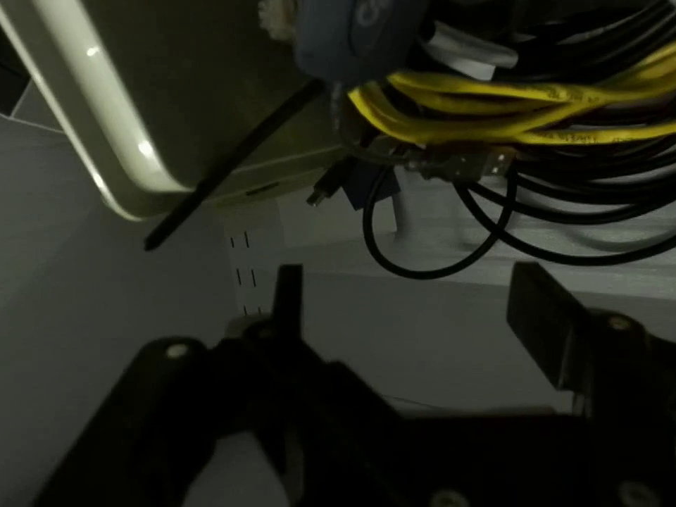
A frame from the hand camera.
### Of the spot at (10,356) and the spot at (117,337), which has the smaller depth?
The spot at (10,356).

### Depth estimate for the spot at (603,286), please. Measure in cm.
34.9 cm.

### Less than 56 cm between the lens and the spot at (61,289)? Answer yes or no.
Yes.

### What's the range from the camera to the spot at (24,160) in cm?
38.7 cm.

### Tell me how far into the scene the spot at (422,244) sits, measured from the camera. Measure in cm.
41.4 cm.

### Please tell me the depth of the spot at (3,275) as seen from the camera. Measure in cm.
38.8 cm.

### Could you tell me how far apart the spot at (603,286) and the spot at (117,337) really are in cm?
40.7 cm.

